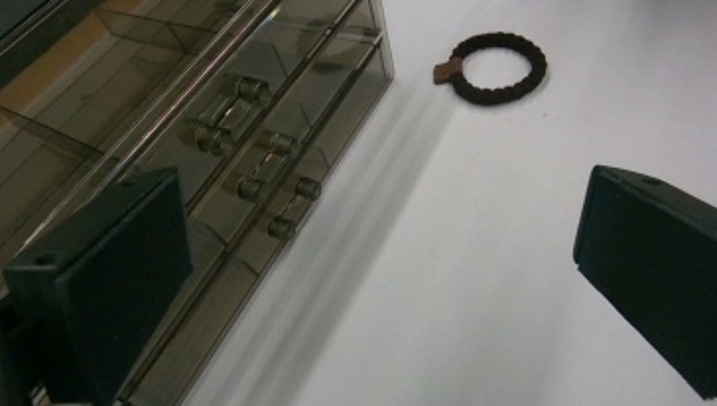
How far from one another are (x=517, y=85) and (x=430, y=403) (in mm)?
175

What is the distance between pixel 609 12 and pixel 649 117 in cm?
9.0

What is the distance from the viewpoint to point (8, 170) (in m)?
0.212

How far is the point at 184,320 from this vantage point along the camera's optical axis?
0.179m

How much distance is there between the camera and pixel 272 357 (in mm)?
197

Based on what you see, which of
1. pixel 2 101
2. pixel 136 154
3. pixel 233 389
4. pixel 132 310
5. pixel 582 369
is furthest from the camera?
pixel 2 101

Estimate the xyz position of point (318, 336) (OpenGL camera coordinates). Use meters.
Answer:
(-0.019, -0.061, -0.198)

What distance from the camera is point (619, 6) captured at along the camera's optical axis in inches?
10.75

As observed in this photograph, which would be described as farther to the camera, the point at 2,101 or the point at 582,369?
the point at 2,101

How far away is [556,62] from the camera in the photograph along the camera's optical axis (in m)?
0.259

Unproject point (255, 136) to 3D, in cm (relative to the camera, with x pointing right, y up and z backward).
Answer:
(-4.4, 2.8, -18.2)

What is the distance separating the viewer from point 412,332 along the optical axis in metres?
0.191

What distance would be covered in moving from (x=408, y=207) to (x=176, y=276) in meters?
0.153

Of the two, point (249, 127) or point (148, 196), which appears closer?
point (148, 196)

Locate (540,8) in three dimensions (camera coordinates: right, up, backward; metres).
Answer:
(0.122, 0.130, -0.286)

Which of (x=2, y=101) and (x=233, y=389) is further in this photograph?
(x=2, y=101)

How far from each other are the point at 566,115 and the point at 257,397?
21.4cm

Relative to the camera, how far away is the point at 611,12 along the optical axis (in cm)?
27.1

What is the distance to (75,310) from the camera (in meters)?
0.060

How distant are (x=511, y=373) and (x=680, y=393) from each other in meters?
0.059

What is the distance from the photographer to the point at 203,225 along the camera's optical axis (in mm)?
172

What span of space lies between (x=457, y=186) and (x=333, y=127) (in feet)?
0.241

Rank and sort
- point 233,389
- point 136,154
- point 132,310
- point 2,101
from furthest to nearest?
point 2,101, point 233,389, point 136,154, point 132,310
